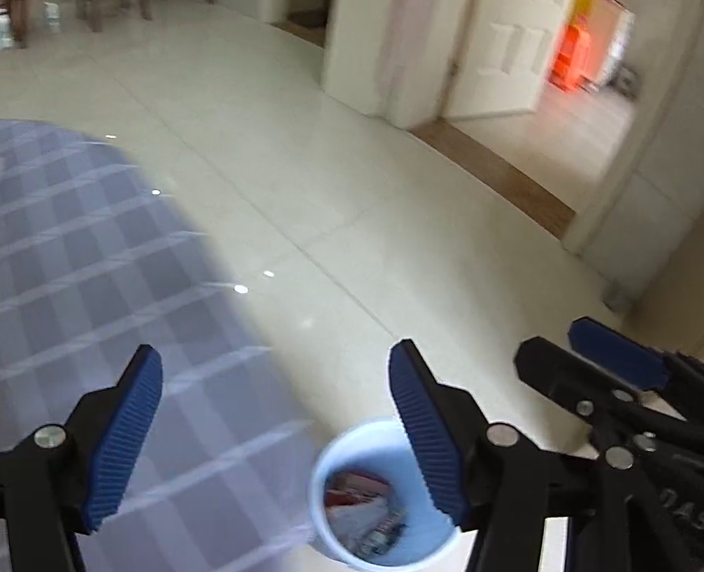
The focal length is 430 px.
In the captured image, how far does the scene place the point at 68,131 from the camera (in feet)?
0.757

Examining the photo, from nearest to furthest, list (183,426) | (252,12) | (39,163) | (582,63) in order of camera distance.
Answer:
(183,426), (39,163), (252,12), (582,63)

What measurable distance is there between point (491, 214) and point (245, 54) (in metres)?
1.435

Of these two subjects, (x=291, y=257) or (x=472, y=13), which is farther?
(x=472, y=13)

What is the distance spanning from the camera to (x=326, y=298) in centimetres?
104.7

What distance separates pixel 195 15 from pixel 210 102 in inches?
49.67

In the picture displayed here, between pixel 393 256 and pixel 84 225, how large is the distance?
40.57 inches

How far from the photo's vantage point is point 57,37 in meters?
1.793

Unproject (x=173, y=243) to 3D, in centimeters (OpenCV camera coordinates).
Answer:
(-8.6, -2.0, 19.5)

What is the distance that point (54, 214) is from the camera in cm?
18.7

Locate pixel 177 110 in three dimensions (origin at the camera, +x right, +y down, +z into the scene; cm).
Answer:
(-65.4, -67.4, 145.2)

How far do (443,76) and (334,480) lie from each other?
1545mm

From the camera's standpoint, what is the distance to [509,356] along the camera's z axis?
41.64 inches

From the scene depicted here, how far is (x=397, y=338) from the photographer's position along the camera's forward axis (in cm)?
102.0

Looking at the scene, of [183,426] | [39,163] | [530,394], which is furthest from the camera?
[530,394]

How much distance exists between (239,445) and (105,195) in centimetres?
15.5

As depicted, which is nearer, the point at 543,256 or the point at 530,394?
the point at 530,394

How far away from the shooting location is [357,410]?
0.885m

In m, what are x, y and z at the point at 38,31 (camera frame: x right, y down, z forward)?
(-1.958, -1.627, 1.838)

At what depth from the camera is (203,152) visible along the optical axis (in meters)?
1.308

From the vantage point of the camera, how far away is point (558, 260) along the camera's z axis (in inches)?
53.05

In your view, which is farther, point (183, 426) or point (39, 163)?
point (39, 163)

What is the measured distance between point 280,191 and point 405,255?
0.419 metres
